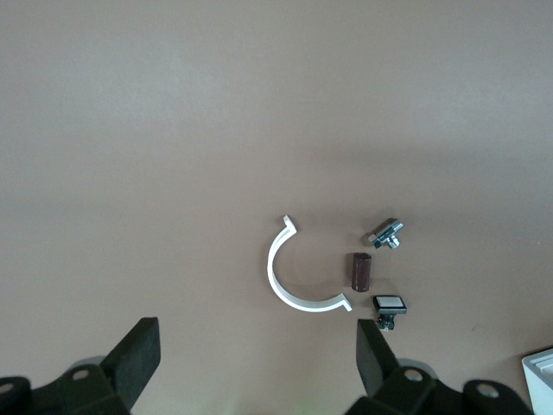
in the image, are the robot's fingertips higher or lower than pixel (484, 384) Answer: higher
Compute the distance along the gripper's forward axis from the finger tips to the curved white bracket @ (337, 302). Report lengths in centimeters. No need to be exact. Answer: 40
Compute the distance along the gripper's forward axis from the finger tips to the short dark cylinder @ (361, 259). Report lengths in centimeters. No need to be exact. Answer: 38
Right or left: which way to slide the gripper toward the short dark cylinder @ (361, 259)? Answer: right
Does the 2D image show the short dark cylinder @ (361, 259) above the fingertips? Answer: yes
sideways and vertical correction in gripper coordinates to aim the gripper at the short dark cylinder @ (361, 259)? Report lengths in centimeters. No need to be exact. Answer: right by 14, down by 5
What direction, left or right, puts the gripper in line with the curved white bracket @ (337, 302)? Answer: right
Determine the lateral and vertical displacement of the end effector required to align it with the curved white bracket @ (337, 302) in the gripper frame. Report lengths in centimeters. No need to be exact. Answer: right by 11, down by 13
